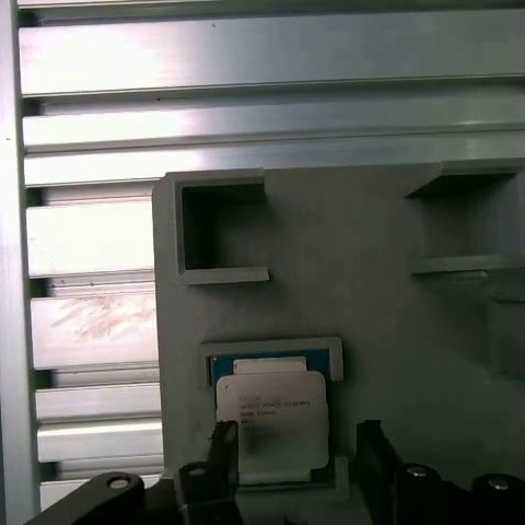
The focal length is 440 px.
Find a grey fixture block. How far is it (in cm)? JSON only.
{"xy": [478, 205], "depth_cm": 17.5}
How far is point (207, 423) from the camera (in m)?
0.181
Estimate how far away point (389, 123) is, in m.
0.194
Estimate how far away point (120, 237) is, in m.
0.189
